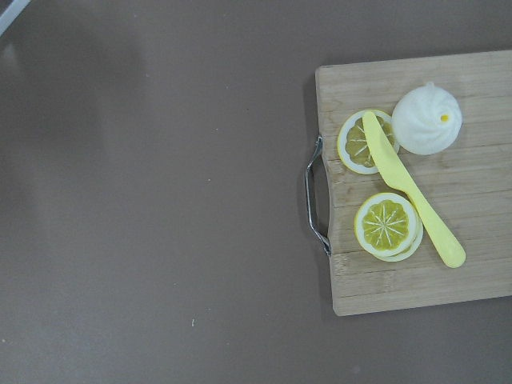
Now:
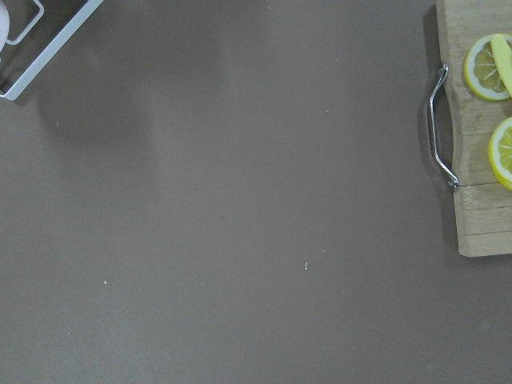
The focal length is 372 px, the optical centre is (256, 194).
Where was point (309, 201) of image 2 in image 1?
[193, 264]
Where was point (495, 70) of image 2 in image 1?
[366, 146]
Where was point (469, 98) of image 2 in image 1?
[341, 171]
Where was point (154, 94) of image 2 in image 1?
[35, 165]
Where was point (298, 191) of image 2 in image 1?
[183, 256]
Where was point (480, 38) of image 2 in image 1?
[353, 114]
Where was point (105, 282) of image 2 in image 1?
[3, 340]
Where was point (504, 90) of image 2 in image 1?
[373, 165]
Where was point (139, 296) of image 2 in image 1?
[36, 352]
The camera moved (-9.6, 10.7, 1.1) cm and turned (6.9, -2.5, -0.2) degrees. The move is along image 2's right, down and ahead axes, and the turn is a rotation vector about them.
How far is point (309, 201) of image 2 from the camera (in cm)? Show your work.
Same point in image 1: (193, 264)
Lens distortion: small
Corrected for the turn = (193, 264) rotated by (-6.9, 2.5, 0.2) degrees = (208, 311)
Parallax in y = 311 - 201 = 110 px
Pixels from centre = 311 - 194 = 117 px
Depth = (focal length · move down - pixels from centre · move ahead) / parallax = (372 · 10.7 - 117 · 1.1) / 110 = (3980.4 - 128.7) / 110 = 3851.7 / 110 = 35.0 cm
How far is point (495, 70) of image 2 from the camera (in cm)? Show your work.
Same point in image 1: (366, 146)
Lens distortion: small
Corrected for the turn = (366, 146) rotated by (-6.9, 2.5, 0.2) degrees = (383, 191)
Parallax in y = 191 - 70 = 121 px
Pixels from centre = 191 - 194 = -3 px
Depth = (focal length · move down - pixels from centre · move ahead) / parallax = (372 · 10.7 - (-3) · 1.1) / 121 = (3980.4 - (-3.3)) / 121 = 3983.7 / 121 = 32.9 cm
